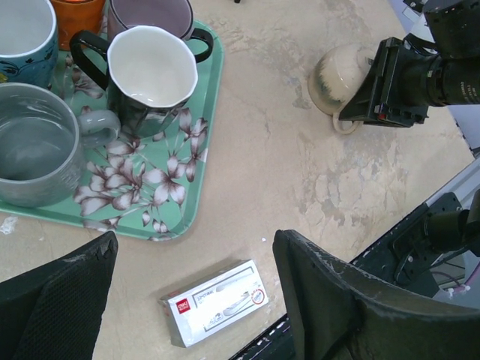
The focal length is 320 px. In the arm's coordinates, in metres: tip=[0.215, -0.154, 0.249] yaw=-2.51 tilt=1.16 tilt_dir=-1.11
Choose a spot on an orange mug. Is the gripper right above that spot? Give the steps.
Orange mug: at (80, 19)
Where the gripper would land: (134, 262)
Error right in the picture ≈ -0.083 m
Error up in the picture ≈ 0.239 m
Picture right, in the arm's axes = (cos(yaw), sin(yaw)) = (cos(-2.51), sin(-2.51)) = (-0.807, -0.590)
Picture up, in the arm's axes = (-sin(yaw), cos(yaw)) = (0.590, -0.807)
Move = error right × picture right + error up × picture up = -0.083 × (-0.807, -0.590) + 0.239 × (0.590, -0.807) = (0.208, -0.144) m
Target = tip + move = (0.215, -0.154) + (0.208, -0.144) = (0.423, -0.298) m
Distance to move = √(0.208² + (-0.144)²) = 0.253 m
Lined up (within 0.02 m)? 0.253 ≥ 0.02, so no
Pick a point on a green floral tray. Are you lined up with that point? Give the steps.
Green floral tray: at (136, 198)
Where the gripper would land: (134, 262)
Error right in the picture ≈ -0.004 m
Error up in the picture ≈ 0.072 m
Picture right, in the arm's axes = (cos(yaw), sin(yaw)) = (cos(-2.51), sin(-2.51)) = (-0.807, -0.590)
Picture up, in the arm's axes = (-sin(yaw), cos(yaw)) = (0.590, -0.807)
Move = error right × picture right + error up × picture up = -0.004 × (-0.807, -0.590) + 0.072 × (0.590, -0.807) = (0.046, -0.056) m
Target = tip + move = (0.215, -0.154) + (0.046, -0.056) = (0.261, -0.210) m
Distance to move = √(0.046² + (-0.056)²) = 0.072 m
Lined up (within 0.02 m)? 0.072 ≥ 0.02, so no
